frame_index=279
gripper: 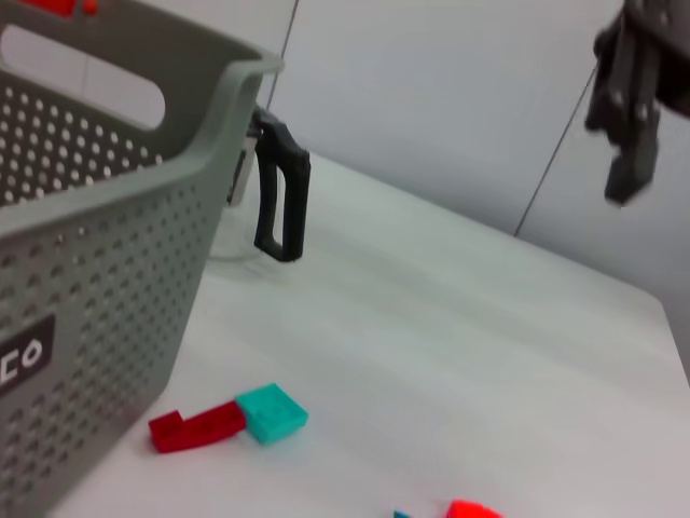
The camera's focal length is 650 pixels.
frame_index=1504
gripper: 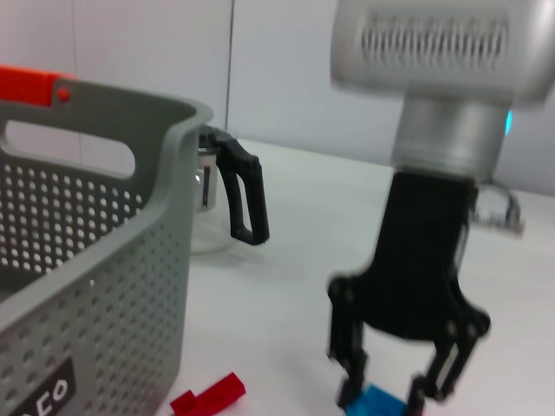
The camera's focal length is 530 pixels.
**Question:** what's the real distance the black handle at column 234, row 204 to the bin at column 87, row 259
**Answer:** About 0.320 m.

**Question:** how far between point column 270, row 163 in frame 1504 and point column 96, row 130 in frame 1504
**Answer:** About 0.490 m.

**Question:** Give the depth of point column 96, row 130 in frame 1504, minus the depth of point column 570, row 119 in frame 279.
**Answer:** -0.458 m.

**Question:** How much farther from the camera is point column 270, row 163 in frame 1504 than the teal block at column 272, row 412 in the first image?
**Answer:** 0.467 m.

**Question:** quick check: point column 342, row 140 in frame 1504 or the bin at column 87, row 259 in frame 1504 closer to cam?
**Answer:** The bin at column 87, row 259 in frame 1504.

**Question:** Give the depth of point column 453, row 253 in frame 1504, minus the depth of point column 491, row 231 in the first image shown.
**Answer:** -0.573 m.

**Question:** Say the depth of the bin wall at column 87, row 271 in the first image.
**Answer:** About 0.220 m.

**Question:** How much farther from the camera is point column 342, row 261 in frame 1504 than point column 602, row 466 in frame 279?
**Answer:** 0.114 m.

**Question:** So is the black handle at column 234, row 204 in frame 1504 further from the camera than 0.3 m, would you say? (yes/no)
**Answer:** Yes.

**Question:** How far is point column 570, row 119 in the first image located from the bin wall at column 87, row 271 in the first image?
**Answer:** About 0.729 m.

